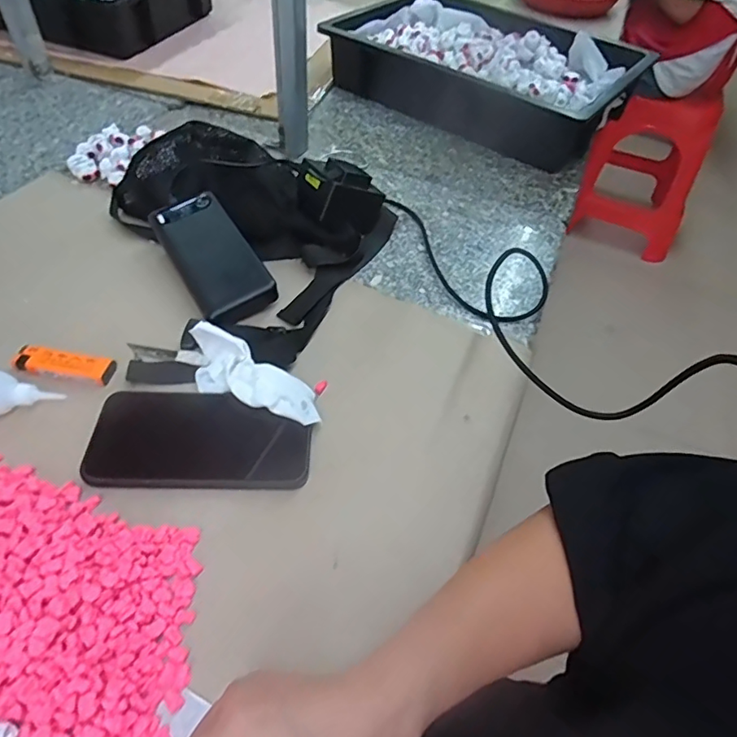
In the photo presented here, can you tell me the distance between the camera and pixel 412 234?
0.601 m

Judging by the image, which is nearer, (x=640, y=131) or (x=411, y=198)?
(x=411, y=198)

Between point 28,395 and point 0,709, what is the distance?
0.213m

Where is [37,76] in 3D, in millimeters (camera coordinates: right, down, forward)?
(-523, -462, 788)

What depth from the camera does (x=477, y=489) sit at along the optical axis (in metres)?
0.414

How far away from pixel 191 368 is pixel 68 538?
159mm

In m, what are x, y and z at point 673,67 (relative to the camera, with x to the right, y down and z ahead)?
(0.844, -0.834, 1.384)

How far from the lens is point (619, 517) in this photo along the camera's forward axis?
0.338 meters

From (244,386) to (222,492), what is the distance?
0.272ft

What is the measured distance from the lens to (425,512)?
0.402 meters

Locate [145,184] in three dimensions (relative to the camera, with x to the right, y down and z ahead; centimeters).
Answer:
(-25.4, -21.0, 57.6)

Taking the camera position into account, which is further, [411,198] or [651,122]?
[651,122]

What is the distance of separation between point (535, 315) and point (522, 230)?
150 millimetres

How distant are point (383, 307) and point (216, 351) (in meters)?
0.165

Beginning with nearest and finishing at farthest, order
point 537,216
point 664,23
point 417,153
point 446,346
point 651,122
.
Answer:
point 446,346, point 537,216, point 417,153, point 664,23, point 651,122

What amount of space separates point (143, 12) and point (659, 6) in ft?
4.337

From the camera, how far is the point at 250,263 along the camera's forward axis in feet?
1.630

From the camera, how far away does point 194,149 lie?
1.857 ft

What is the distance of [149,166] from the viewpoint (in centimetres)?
58.0

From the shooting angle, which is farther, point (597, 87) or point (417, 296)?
point (597, 87)

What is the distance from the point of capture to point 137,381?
0.442m

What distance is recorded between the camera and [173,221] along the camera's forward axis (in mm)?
522

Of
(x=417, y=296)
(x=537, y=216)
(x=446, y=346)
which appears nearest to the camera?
(x=446, y=346)
